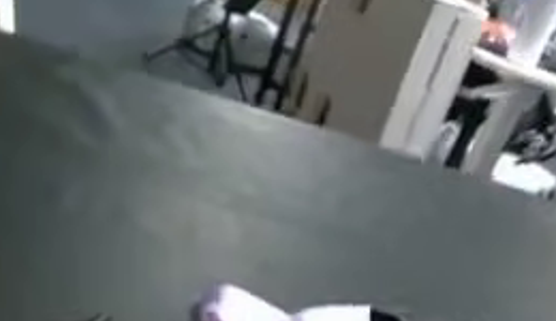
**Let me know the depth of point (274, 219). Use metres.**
0.438 metres.

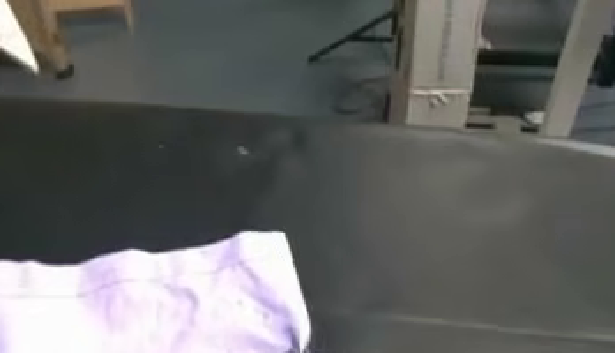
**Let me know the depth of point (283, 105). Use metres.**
1.974 metres.

